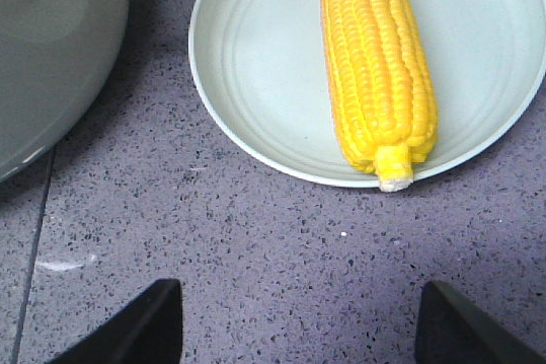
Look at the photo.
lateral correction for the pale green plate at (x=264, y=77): Left by 0.8 in
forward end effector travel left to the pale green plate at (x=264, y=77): 7.6 in
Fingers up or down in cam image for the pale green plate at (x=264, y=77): Up
